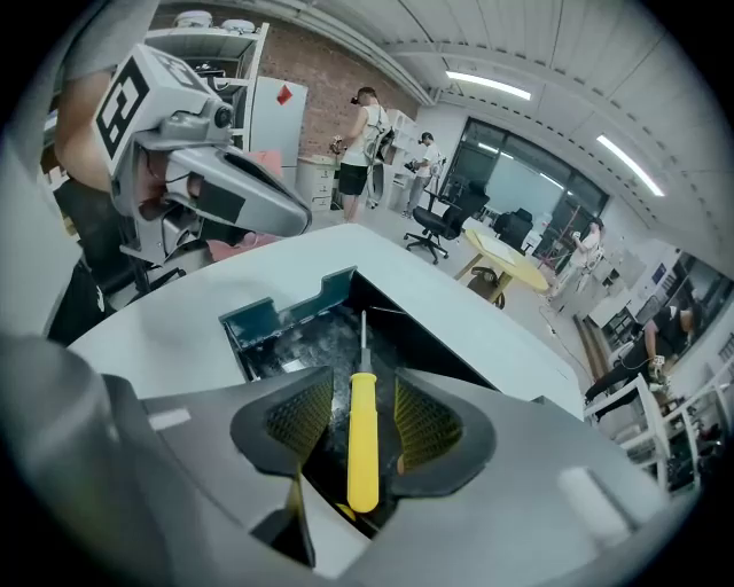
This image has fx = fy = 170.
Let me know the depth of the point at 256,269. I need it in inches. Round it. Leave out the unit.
8
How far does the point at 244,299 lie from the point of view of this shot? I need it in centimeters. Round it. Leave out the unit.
18
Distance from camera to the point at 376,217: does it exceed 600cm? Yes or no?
no
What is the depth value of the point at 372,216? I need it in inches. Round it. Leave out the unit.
116
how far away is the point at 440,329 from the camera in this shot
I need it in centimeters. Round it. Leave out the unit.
22
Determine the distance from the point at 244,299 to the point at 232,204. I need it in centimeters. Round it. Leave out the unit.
12
